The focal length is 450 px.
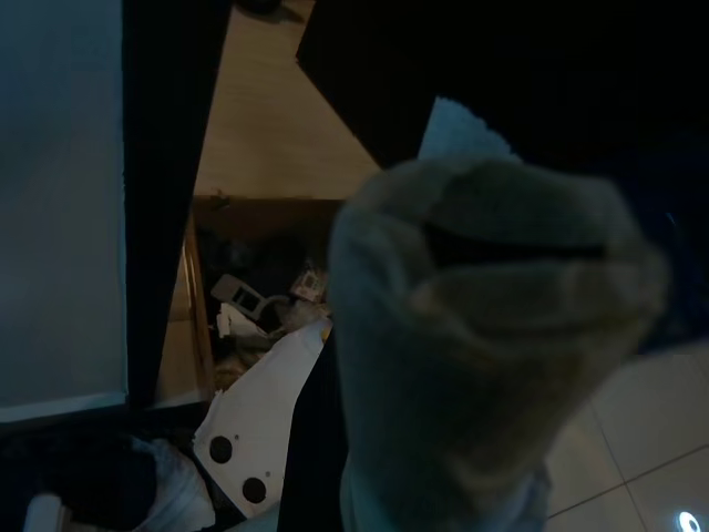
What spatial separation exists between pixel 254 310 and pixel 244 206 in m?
0.16

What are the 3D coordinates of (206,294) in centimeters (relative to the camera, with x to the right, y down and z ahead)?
(-22.3, 4.6, 68.2)

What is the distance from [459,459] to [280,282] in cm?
71.0

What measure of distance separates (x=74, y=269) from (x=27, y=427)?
41.3 centimetres

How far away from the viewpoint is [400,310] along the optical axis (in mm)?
81

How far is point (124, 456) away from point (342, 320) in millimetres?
615

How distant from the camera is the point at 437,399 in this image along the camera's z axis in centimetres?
7.7

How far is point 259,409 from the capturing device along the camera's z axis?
59.4 cm

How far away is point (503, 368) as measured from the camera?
0.08 m

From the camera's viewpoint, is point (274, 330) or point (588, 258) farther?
point (274, 330)

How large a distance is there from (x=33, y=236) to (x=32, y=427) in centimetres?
45.5

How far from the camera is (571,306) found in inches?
3.04

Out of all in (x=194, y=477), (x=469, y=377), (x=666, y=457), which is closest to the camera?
(x=469, y=377)

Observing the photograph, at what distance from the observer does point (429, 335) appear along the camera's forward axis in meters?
0.08

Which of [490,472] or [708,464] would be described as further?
[708,464]

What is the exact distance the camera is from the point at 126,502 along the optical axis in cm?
55.4

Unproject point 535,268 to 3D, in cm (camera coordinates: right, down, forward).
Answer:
(3.2, 0.1, 7.9)

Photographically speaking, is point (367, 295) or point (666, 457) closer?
point (367, 295)

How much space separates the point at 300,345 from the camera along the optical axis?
2.163ft

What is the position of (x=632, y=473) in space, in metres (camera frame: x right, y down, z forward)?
(0.616, 0.466, 0.985)

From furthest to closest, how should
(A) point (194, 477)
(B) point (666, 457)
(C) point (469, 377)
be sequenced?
(B) point (666, 457) → (A) point (194, 477) → (C) point (469, 377)

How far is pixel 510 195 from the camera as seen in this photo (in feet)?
0.28

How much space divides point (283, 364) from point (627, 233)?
1.992 feet
